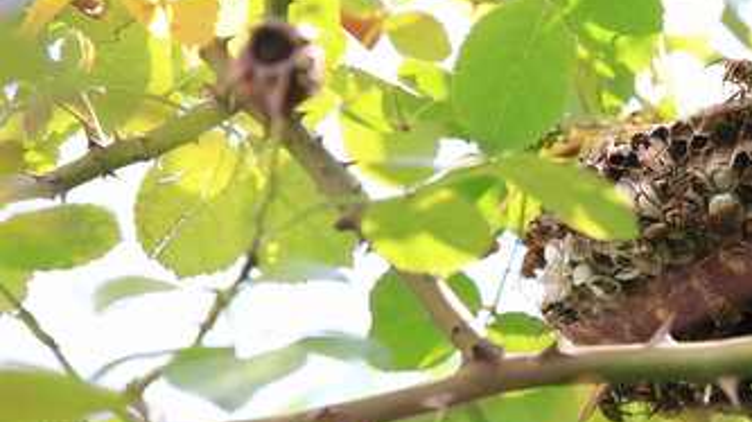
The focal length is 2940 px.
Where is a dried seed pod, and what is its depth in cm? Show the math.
Position in the image: (276, 68)
Endpoints: (265, 113), (287, 25)
Apparent size = √((287 − 265)² + (113 − 25)²) = 91 px
Real size ≈ 2.0 cm
Depth = focal length × real size ÷ apparent size = 2940 × 2.0 ÷ 91 = 64.6 cm
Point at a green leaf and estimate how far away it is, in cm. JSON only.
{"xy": [513, 75], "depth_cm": 78.4}
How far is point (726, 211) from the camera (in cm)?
85.6
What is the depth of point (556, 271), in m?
0.89
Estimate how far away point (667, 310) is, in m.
0.86
